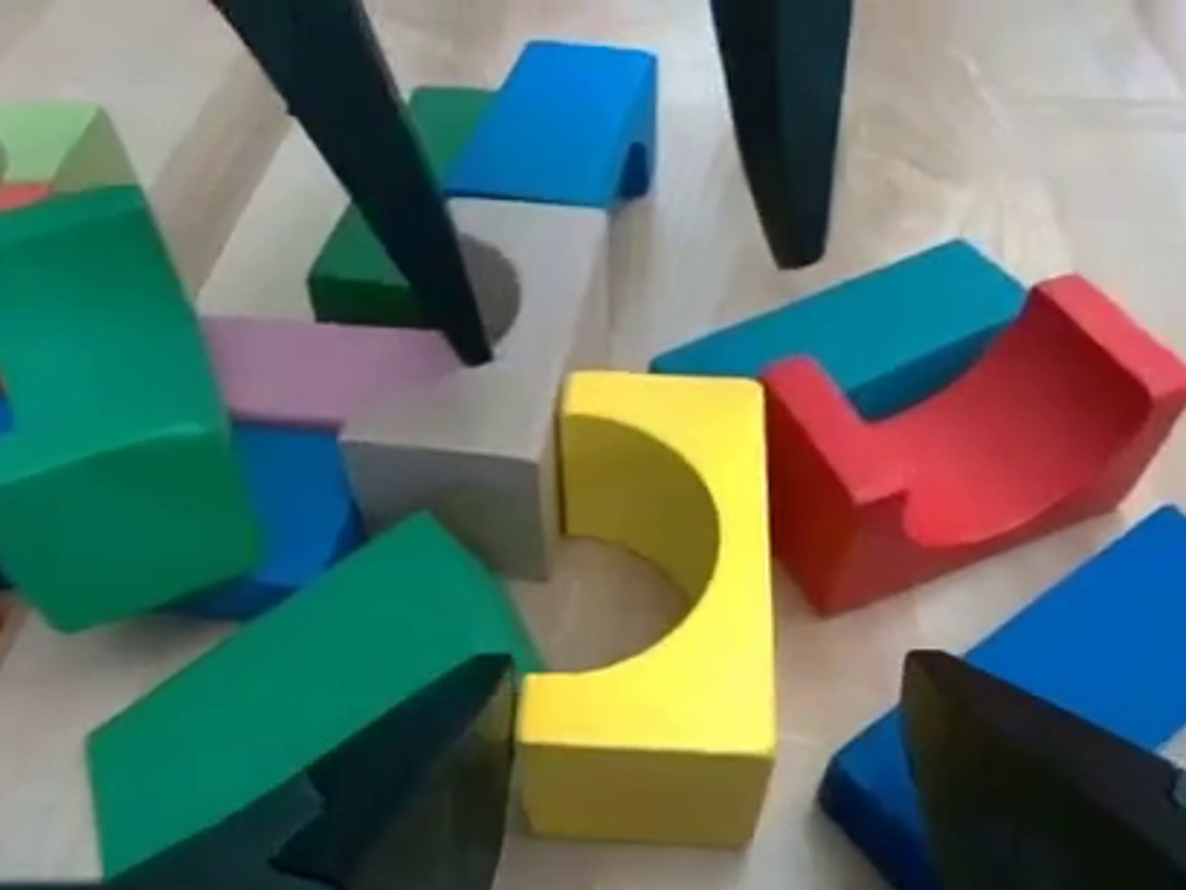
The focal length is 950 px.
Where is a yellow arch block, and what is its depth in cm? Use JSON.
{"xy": [645, 729], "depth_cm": 10.5}
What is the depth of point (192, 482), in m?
0.120
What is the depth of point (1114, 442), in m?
0.144
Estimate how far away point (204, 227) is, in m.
0.213
